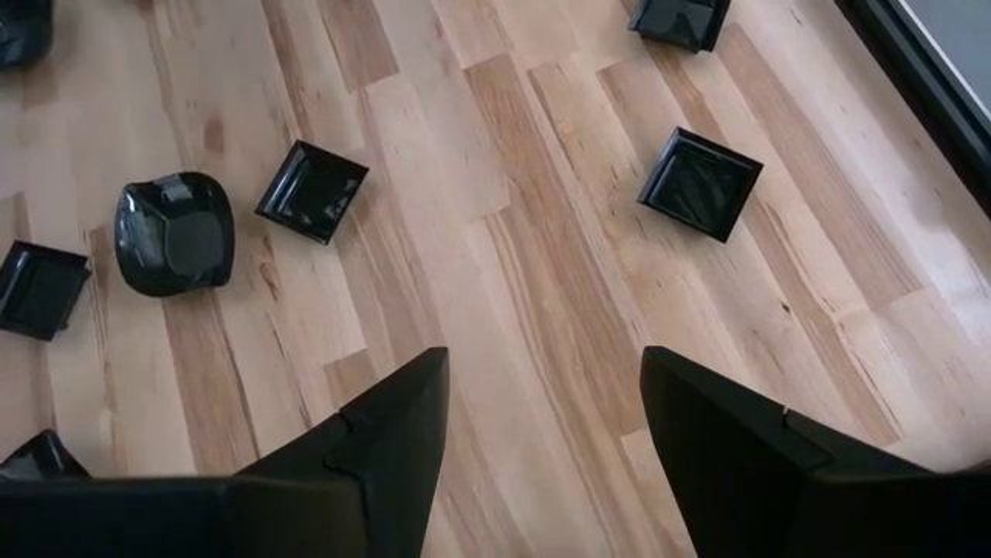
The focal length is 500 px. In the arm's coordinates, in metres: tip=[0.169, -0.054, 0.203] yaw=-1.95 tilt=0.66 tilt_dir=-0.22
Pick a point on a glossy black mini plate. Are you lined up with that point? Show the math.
Glossy black mini plate: pixel (703, 177)
Where the gripper would land if lowered vertically: (563, 405)
Gap right in the picture ≈ 0.097 m
Gap up in the picture ≈ 0.148 m
Picture right, in the arm's axes = (cos(yaw), sin(yaw)) = (cos(-1.95), sin(-1.95)) = (-0.370, -0.929)
Picture up, in the arm's axes = (-sin(yaw), cos(yaw)) = (0.929, -0.370)
Move = gap right * picture right + gap up * picture up = 0.097 * (-0.370, -0.929) + 0.148 * (0.929, -0.370) = (0.102, -0.145) m
Goal = tip + move = (0.169, -0.054) + (0.102, -0.145) = (0.271, -0.199) m
Length of the move = sqrt(0.102^2 + (-0.145)^2) = 0.177 m
Lined up (within 0.02 m)? 0.177 >= 0.02, so no
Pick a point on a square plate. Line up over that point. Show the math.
Square plate: pixel (42, 272)
Where the gripper would land if lowered vertically: (563, 405)
Gap right in the picture ≈ -0.372 m
Gap up in the picture ≈ 0.090 m
Picture right, in the arm's axes = (cos(yaw), sin(yaw)) = (cos(-1.95), sin(-1.95)) = (-0.370, -0.929)
Picture up, in the arm's axes = (-sin(yaw), cos(yaw)) = (0.929, -0.370)
Move = gap right * picture right + gap up * picture up = -0.372 * (-0.370, -0.929) + 0.090 * (0.929, -0.370) = (0.221, 0.312) m
Goal = tip + move = (0.169, -0.054) + (0.221, 0.312) = (0.390, 0.258) m
Length of the move = sqrt(0.221^2 + 0.312^2) = 0.382 m
Already lined up (within 0.02 m)? 0.382 >= 0.02, so no
